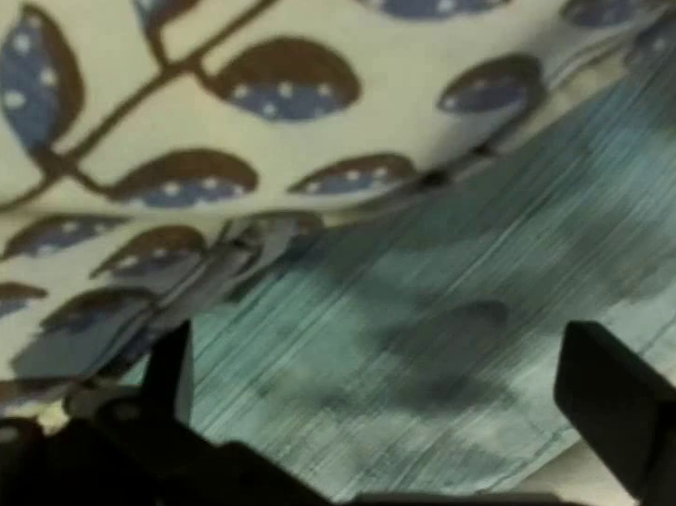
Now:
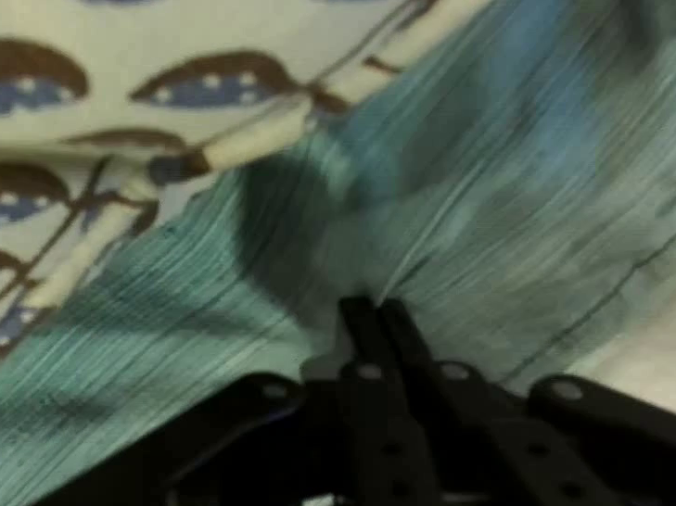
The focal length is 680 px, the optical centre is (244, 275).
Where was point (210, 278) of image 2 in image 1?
[328, 299]
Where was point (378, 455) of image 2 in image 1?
on the gripper
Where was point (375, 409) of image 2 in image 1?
on the gripper
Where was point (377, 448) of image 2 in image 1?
on the gripper
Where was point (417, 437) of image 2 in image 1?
on the gripper
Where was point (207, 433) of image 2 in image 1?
on the gripper
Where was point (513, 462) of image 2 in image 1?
on the gripper
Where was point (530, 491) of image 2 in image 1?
on the gripper
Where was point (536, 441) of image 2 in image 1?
on the gripper
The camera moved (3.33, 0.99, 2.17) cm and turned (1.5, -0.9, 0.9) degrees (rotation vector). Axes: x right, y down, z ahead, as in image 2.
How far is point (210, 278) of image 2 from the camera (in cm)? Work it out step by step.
Match in image 1: (328, 299)
Lens distortion: small
Without the rotation = (328, 299) rotated by (-1.5, 0.9, -0.9) degrees = (339, 316)
Shift in x = 339 - 210 = 129 px
Pixels from centre = 339 - 244 = 95 px
Depth = (focal length * move right - pixels from centre * move ahead) / shift = (680 * 3.33 - 95 * 2.17) / 129 = (2264.4 - 206.15) / 129 = 2058.25 / 129 = 16.0 cm
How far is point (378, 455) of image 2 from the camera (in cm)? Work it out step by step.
Match in image 1: it moves with the camera, so can't triangulate
Depth by eye: about 9.6 cm
